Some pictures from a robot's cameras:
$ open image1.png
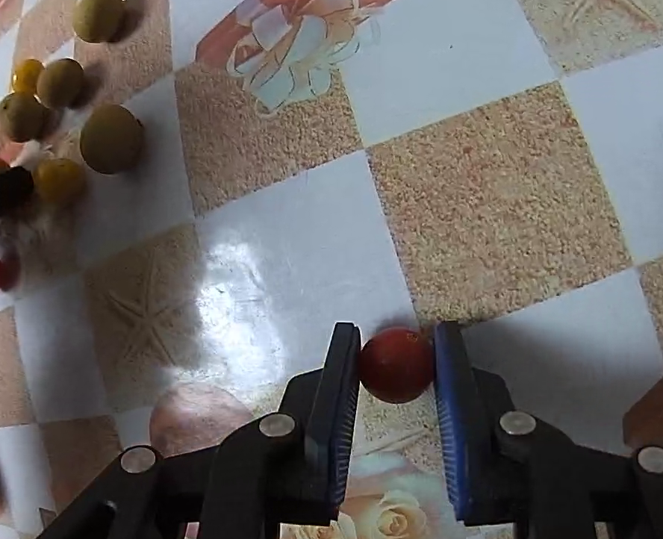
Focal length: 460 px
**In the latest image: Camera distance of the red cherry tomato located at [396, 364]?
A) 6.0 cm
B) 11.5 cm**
B

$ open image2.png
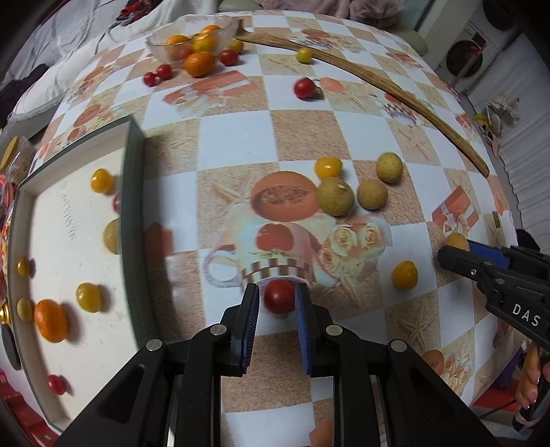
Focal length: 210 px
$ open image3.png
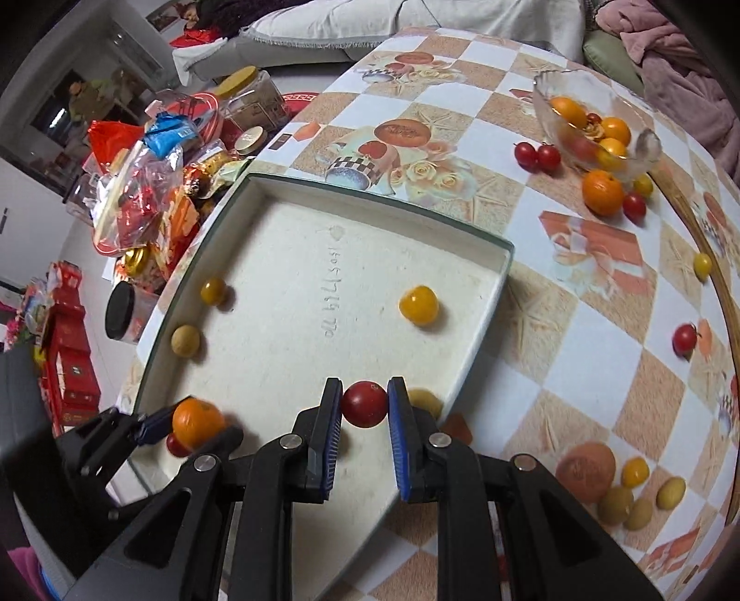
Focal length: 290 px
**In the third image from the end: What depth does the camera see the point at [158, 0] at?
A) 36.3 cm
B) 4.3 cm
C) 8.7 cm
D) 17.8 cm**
D

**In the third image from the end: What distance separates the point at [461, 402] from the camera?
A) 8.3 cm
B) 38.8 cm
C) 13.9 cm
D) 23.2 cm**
A

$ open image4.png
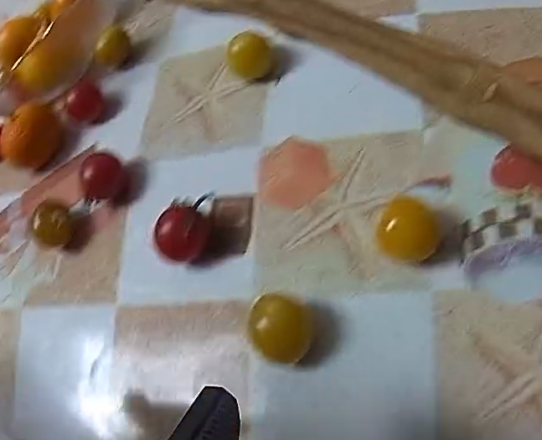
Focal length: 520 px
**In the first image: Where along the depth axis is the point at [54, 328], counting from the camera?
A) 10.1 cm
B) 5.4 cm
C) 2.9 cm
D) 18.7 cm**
D

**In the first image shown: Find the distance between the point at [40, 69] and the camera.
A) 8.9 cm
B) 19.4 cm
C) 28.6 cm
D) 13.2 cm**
B

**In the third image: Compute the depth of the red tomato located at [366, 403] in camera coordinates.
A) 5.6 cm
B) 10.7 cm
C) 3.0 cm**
B

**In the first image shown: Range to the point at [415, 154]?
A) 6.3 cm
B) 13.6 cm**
B

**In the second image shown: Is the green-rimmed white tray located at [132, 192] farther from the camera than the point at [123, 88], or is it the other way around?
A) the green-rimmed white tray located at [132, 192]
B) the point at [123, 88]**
B

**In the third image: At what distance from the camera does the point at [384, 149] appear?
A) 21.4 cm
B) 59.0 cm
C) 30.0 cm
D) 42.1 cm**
A

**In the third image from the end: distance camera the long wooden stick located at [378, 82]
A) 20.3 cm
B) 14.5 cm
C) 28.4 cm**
A

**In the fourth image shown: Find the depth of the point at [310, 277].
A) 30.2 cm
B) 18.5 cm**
B

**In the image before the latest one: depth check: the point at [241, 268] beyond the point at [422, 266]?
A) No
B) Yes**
B

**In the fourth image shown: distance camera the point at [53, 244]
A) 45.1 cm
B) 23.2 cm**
B

